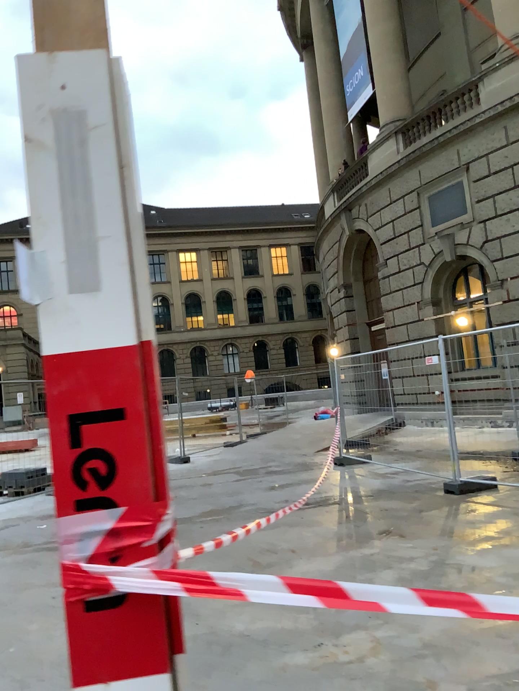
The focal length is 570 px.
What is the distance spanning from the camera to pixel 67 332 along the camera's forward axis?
90cm

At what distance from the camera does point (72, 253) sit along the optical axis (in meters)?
0.88

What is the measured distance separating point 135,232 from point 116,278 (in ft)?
0.29

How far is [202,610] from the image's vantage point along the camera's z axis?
154 inches

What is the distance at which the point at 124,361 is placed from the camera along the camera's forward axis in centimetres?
90

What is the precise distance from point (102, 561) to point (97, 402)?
24 cm

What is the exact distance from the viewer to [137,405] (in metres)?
0.90

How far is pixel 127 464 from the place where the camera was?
882 mm

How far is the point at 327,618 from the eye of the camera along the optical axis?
3.59 meters

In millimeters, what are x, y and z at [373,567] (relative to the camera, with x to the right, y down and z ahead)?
(894, 1785, 4473)

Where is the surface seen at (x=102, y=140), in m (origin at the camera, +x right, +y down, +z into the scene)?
(-0.25, -0.32, 0.93)

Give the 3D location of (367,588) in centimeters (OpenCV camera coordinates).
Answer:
(77, 177, 405)

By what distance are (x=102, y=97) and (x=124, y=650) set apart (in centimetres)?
87

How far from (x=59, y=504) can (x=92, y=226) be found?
44 centimetres

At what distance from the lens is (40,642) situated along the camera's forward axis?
3.46 meters

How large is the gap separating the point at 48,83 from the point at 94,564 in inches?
30.1

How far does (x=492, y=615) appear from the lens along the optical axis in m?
3.44
